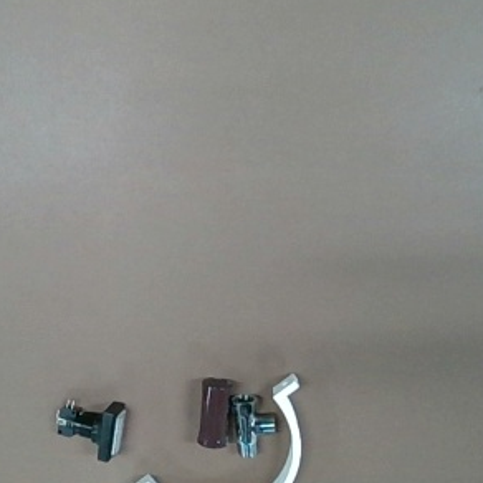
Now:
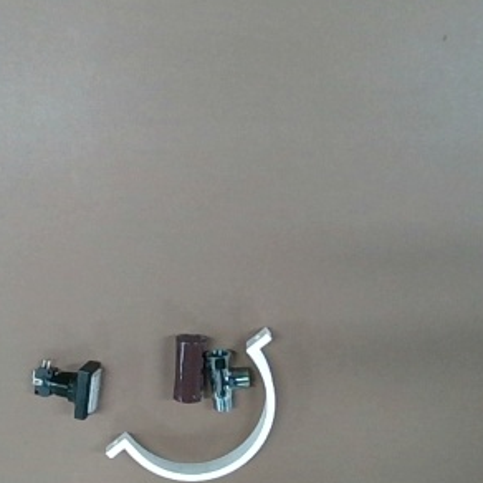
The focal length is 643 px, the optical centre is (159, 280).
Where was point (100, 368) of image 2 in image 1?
[124, 409]
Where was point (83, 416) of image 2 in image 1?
[106, 457]
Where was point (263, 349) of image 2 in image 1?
[290, 396]
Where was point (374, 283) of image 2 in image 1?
[404, 332]
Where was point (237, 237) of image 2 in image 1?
[266, 282]
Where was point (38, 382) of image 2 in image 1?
[62, 422]
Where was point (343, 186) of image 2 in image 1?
[374, 233]
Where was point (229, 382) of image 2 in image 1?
[254, 428]
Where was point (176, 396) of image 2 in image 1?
[200, 440]
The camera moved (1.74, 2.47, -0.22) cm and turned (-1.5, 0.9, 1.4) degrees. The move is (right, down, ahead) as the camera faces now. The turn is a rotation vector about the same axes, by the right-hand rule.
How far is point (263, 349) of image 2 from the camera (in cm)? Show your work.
In image 1: (290, 396)
Lens distortion: small
Corrected for the turn = (290, 396) rotated by (1.5, -0.9, -1.4) degrees = (282, 375)
Parallax in y = 375 - 349 = 26 px
Pixels from centre = 375 - 280 = 95 px
Depth = (focal length × move down - pixels from centre × move ahead) / parallax = (643 × 2.47 - 95 × (-0.22)) / 26 = (1588.21 - (-20.9)) / 26 = 1609.11 / 26 = 61.9 cm
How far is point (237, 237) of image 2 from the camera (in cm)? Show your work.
In image 1: (266, 282)
Lens distortion: small
Corrected for the turn = (266, 282) rotated by (1.5, -0.9, -1.4) degrees = (255, 263)
Parallax in y = 263 - 237 = 26 px
Pixels from centre = 263 - 280 = -17 px
Depth = (focal length × move down - pixels from centre × move ahead) / parallax = (643 × 2.47 - (-17) × (-0.22)) / 26 = (1588.21 - 3.74) / 26 = 1584.47 / 26 = 60.9 cm
